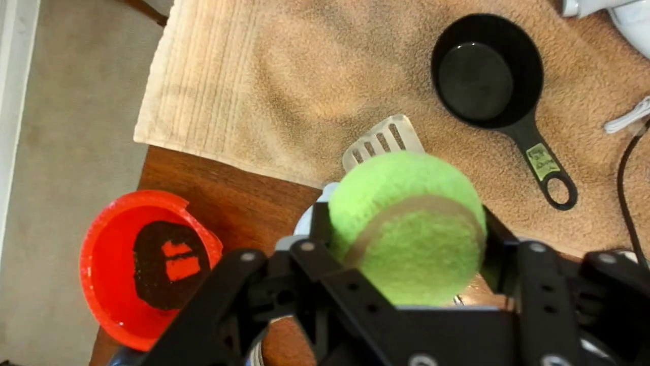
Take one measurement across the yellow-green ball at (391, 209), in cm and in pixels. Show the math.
Real span ≈ 6.2 cm
Opposite edges: (346, 174), (474, 275)
Span in the image = √((474 − 346)² + (275 − 174)²) = 163 px
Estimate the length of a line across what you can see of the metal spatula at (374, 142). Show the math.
Real span ≈ 5.9 cm
Opposite edges: (347, 149), (414, 132)
Span in the image = √((414 − 347)² + (149 − 132)²) = 69 px
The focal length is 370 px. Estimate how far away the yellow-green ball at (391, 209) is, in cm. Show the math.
Distance = focal length × real span / span in the image = 370 × 6.2 / 163 = 14.1 cm
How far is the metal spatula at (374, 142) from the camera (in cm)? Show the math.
Distance = focal length × real span / span in the image = 370 × 5.9 / 69 = 31.6 cm
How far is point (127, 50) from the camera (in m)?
1.285
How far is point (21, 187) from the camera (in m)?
1.381
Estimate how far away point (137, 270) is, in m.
0.390
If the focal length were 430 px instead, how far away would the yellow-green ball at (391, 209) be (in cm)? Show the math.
Distance = focal length × real span / span in the image = 430 × 6.2 / 163 = 16.4 cm
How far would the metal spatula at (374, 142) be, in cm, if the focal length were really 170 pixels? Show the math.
Distance = focal length × real span / span in the image = 170 × 5.9 / 69 = 14.5 cm
